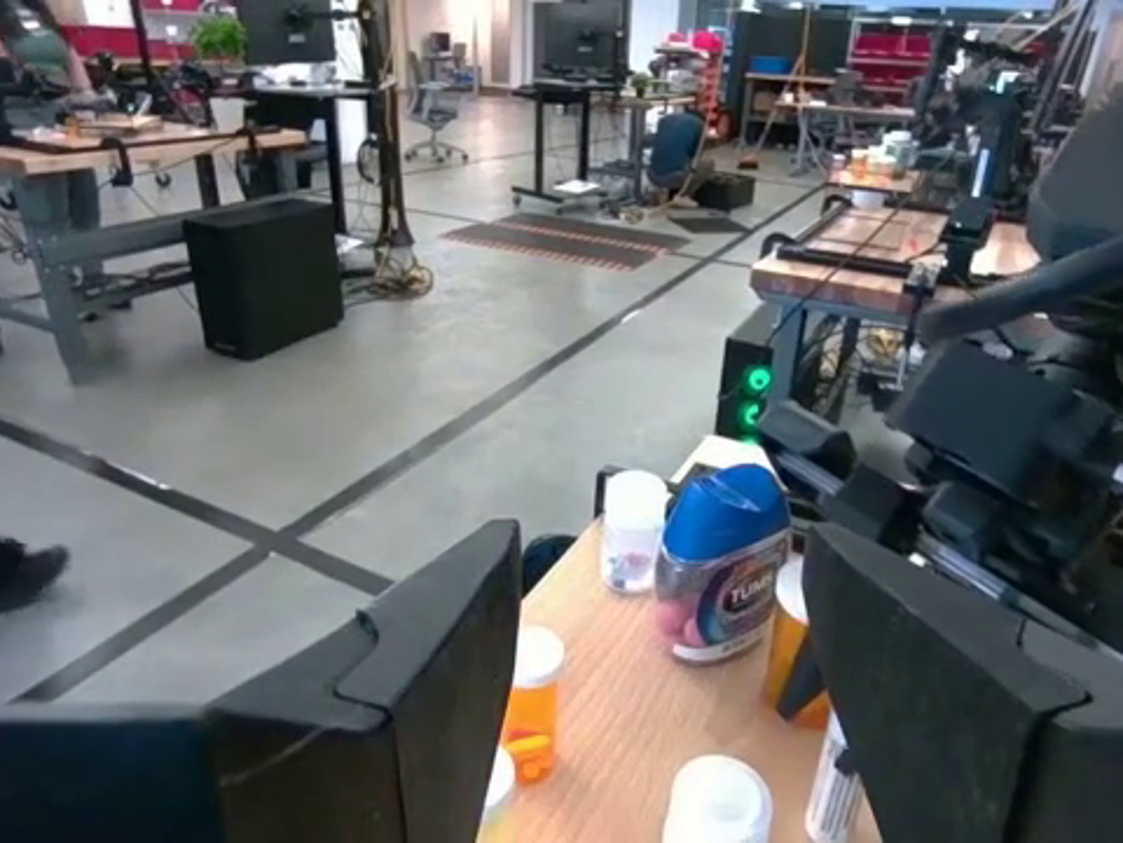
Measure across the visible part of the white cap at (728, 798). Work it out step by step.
Physical span ≈ 3.1 cm
Opposite edges: (672, 798), (770, 798)
Span in the image = 770 − 672 = 98 px
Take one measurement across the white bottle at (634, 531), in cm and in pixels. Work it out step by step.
Physical span ≈ 6.8 cm
Opposite edges: (631, 593), (637, 472)
Span in the image = √((637 − 631)² + (593 − 472)²) = 121 px
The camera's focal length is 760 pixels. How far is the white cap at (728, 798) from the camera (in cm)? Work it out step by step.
Distance = focal length × physical span ÷ span in the image = 760 × 3.1 ÷ 98 = 24.0 cm
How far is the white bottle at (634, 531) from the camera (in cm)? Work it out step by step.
Distance = focal length × physical span ÷ span in the image = 760 × 6.8 ÷ 121 = 42.7 cm
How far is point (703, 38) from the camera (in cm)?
507.1
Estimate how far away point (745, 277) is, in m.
4.515
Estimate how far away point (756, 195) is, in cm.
603.6
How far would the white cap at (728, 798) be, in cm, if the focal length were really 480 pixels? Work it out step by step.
Distance = focal length × physical span ÷ span in the image = 480 × 3.1 ÷ 98 = 15.2 cm
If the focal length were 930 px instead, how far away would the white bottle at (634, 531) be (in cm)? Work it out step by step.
Distance = focal length × physical span ÷ span in the image = 930 × 6.8 ÷ 121 = 52.3 cm
